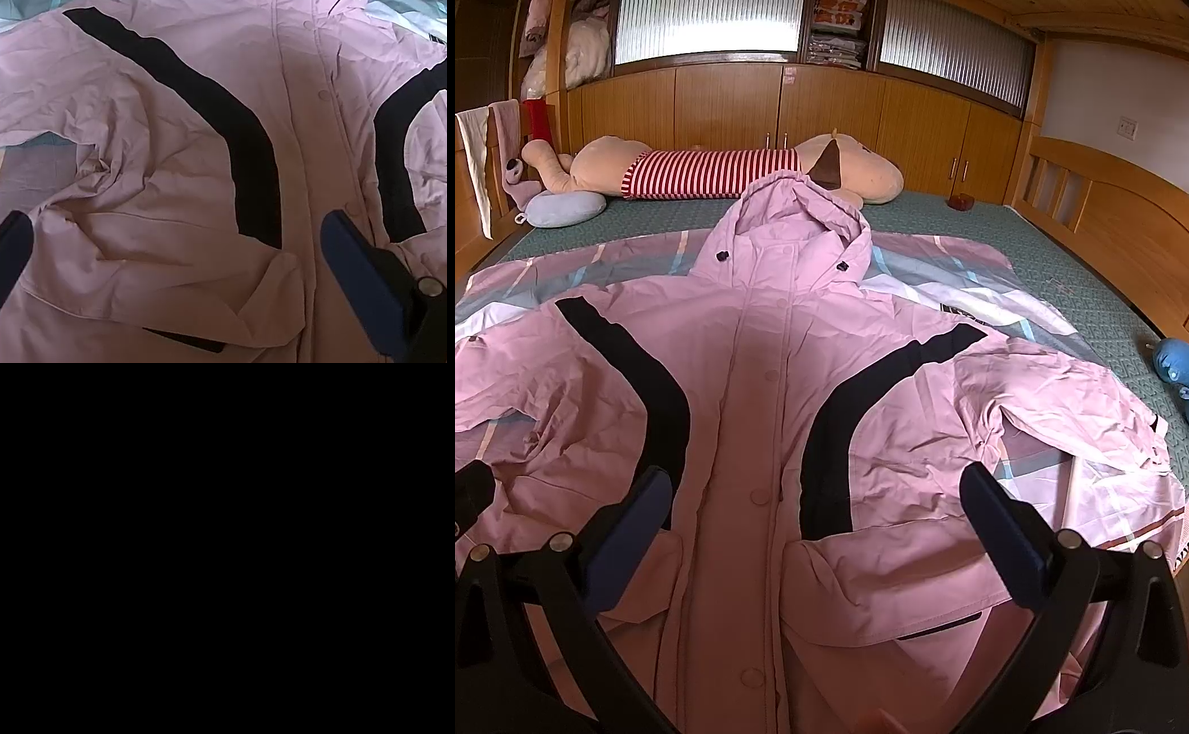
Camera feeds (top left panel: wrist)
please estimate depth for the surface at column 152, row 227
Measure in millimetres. It's 250 millimetres away.
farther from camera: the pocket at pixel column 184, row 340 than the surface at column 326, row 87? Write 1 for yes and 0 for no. 0
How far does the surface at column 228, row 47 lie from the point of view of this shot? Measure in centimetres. About 40.7 centimetres.
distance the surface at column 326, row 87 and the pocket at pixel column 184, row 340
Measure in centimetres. Close to 31.7 centimetres.
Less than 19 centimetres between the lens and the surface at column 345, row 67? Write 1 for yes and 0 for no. 0
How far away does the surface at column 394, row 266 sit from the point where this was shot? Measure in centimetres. About 8.4 centimetres.
